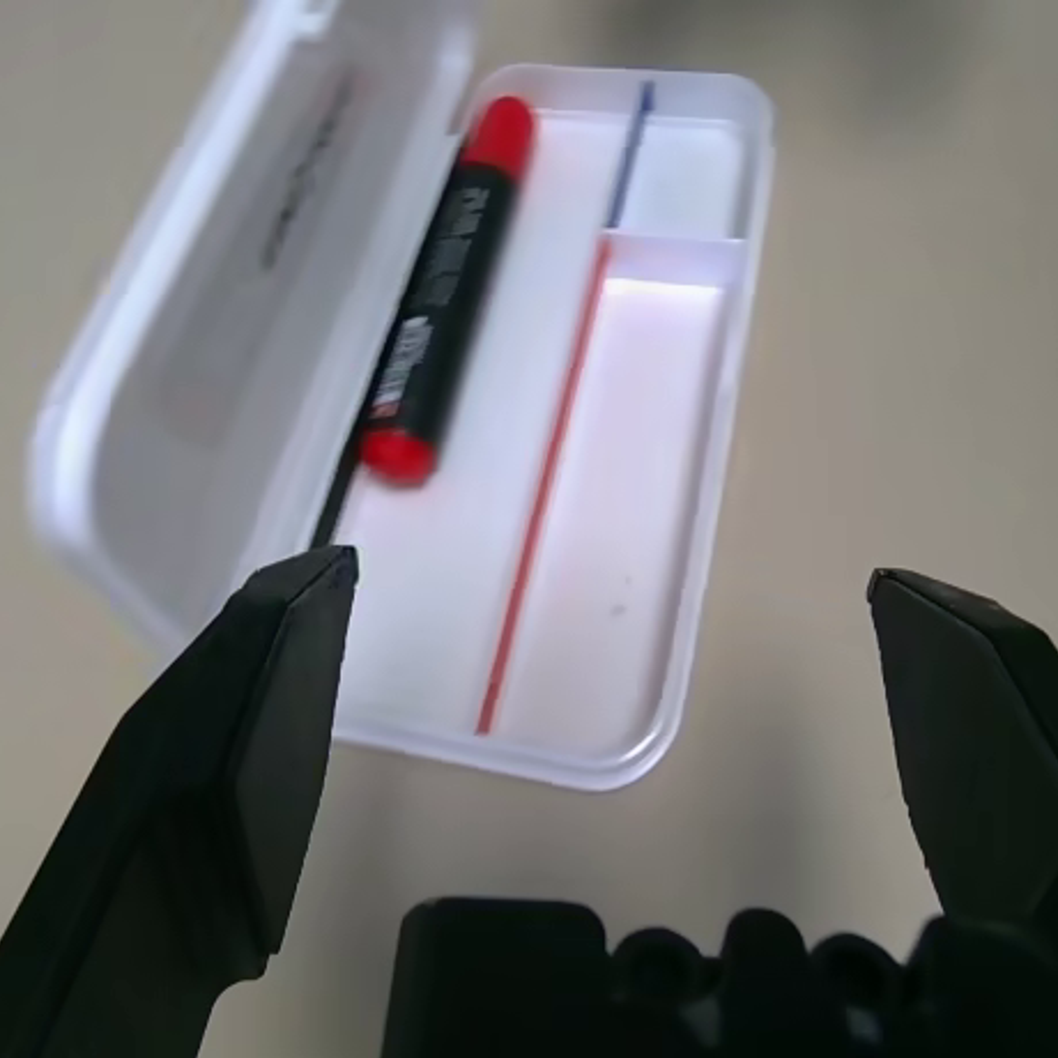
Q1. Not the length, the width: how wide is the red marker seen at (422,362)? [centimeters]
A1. 1.8 cm.

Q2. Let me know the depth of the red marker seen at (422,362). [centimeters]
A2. 21.8 cm.

